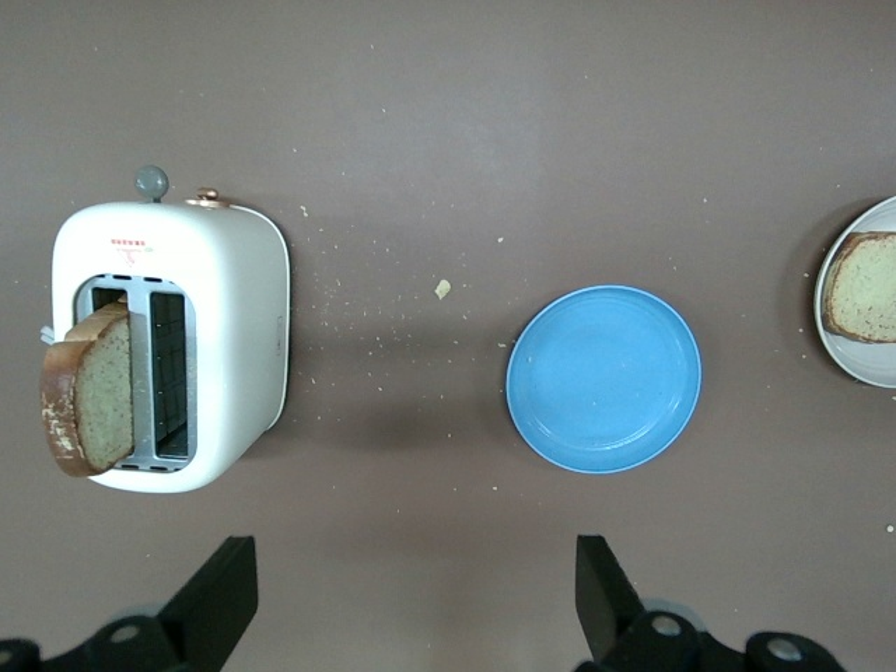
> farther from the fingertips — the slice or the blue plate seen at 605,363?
The blue plate.
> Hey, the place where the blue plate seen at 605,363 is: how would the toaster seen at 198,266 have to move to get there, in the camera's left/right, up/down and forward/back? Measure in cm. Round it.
34cm to the right / 8cm down / 18cm forward.
